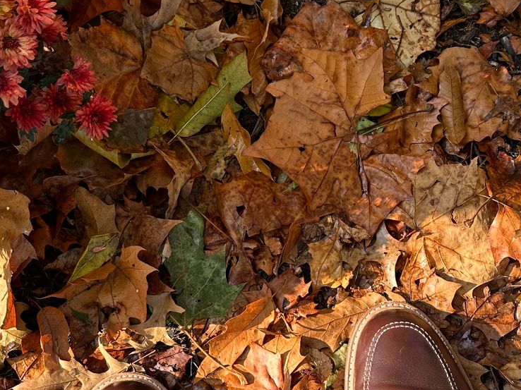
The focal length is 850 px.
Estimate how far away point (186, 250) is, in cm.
64.4
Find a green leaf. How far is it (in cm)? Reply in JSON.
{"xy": [198, 271], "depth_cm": 64.0}
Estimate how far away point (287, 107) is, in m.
0.646
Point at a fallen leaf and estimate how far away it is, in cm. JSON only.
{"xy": [323, 126], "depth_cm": 65.0}
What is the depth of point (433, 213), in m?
0.646
